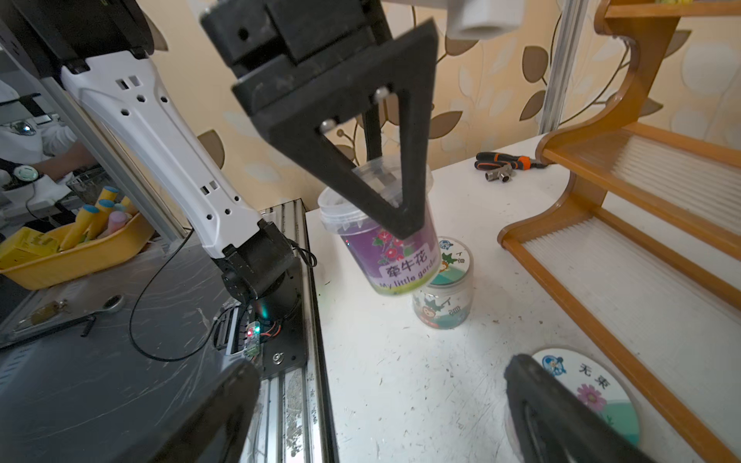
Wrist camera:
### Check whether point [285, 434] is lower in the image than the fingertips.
Yes.

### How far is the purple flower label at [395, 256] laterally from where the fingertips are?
Probably 0.010 metres to the right.

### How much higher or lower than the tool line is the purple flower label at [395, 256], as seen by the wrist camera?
Just 0.011 metres up.

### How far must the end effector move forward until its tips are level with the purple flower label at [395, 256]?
Close to 0.058 metres.

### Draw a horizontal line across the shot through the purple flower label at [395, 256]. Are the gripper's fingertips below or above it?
In the shot, the gripper's fingertips are below the purple flower label at [395, 256].

